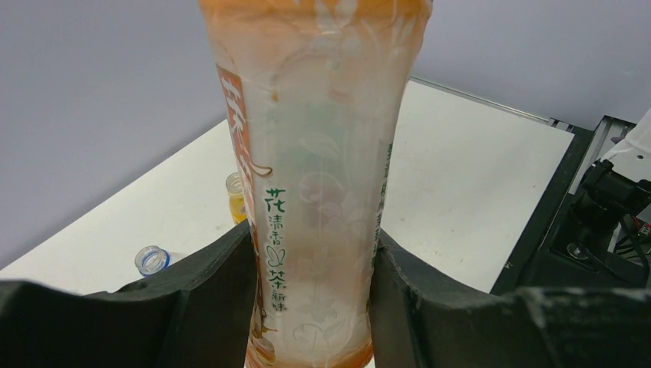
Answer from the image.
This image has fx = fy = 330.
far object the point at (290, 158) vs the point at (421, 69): the point at (421, 69)
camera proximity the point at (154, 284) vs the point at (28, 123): the point at (154, 284)
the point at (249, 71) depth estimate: 7 centimeters
